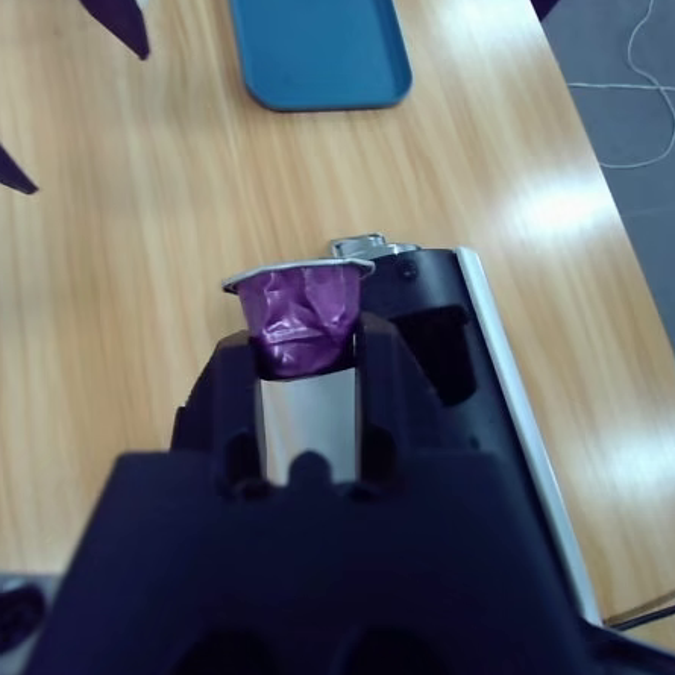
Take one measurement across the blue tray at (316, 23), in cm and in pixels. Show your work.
True size ≈ 16.8 cm
Edge pixels: (235, 36), (401, 36)
Apparent size = 401 − 235 = 166 px
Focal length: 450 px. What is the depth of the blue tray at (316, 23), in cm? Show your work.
Distance = focal length × true size ÷ apparent size = 450 × 16.8 ÷ 166 = 45.5 cm
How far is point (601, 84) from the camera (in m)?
1.491
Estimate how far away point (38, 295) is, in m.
0.351
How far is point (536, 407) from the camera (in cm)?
40.3
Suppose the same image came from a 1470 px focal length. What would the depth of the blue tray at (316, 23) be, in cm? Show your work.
Distance = focal length × true size ÷ apparent size = 1470 × 16.8 ÷ 166 = 148.8 cm
